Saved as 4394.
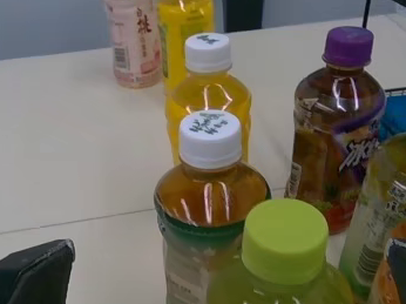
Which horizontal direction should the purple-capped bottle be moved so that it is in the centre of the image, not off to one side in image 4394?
left
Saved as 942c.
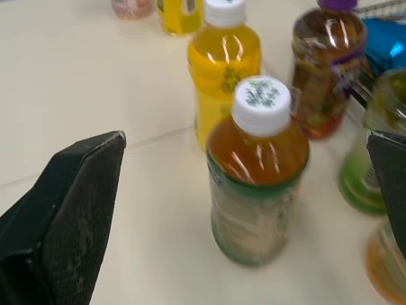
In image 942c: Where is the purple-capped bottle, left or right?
right
